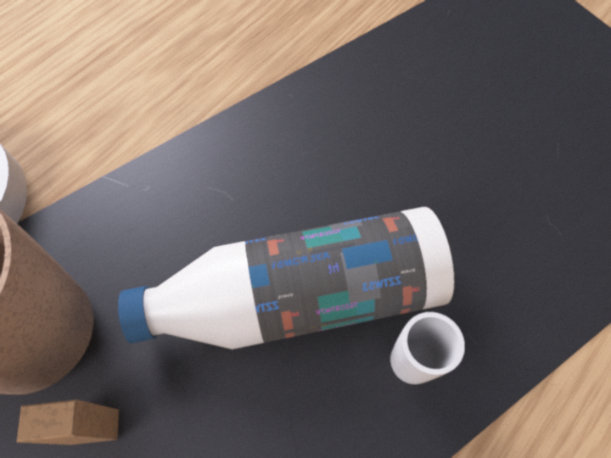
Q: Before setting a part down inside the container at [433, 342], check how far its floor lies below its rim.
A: ~4.6 centimetres
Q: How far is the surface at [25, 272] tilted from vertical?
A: ~1°
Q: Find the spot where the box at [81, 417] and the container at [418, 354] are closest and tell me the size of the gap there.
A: ~15.8 centimetres
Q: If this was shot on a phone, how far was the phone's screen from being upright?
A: ~65°
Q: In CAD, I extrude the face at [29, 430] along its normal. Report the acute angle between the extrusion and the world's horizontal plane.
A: ~90°
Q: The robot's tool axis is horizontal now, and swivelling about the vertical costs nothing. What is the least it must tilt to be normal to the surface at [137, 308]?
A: ~85°
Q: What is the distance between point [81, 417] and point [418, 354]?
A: ~18.2 centimetres
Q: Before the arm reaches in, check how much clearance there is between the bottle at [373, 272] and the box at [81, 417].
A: ~3.4 centimetres
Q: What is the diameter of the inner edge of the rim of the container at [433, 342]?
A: ~2.6 centimetres
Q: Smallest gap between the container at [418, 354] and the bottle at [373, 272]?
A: ~0.8 centimetres
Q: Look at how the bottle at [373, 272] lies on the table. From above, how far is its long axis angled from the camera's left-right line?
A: ~12°
